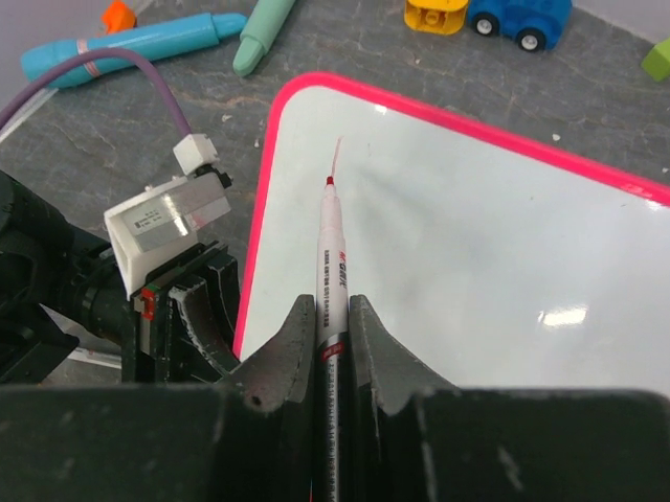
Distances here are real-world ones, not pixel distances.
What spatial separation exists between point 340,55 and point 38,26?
0.35m

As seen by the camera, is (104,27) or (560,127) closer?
(560,127)

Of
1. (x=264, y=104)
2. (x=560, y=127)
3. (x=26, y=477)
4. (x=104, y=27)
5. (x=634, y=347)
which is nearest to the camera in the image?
(x=26, y=477)

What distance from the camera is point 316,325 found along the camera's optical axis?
12.2 centimetres

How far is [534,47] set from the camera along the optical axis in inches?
17.63

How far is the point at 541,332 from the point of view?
193 mm

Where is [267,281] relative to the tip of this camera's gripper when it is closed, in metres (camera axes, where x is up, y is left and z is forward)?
(0.001, 0.037, 0.098)

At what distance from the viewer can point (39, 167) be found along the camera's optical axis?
18.59 inches

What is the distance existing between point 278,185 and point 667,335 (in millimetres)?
174

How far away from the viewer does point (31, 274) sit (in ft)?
0.83

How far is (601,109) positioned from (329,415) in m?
0.45

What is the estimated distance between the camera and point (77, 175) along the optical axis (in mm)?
465

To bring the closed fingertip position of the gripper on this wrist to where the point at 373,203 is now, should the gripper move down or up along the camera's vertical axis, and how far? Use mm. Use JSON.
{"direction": "up", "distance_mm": 39}

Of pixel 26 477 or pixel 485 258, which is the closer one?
pixel 26 477

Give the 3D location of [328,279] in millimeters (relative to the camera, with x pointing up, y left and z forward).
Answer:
(-9, 2, 136)

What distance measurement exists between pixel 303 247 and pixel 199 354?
3.93 inches

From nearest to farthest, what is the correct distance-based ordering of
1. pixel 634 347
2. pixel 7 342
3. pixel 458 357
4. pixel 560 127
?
pixel 634 347 → pixel 458 357 → pixel 7 342 → pixel 560 127

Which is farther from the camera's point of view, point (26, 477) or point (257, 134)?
point (257, 134)

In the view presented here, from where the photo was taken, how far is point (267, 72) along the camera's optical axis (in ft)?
1.58

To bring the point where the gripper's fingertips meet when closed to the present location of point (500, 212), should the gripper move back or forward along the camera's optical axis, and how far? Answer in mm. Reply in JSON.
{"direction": "forward", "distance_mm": 31}

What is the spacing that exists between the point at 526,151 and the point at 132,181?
1.307ft

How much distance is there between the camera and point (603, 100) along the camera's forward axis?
0.43m

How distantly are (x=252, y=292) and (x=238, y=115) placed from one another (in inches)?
10.76

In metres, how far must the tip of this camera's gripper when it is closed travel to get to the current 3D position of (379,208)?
0.07

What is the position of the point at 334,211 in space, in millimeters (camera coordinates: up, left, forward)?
(14, 0, 163)

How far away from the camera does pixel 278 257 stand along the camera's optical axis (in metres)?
0.24

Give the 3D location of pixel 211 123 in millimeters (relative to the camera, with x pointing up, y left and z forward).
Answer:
(131, 126, 467)
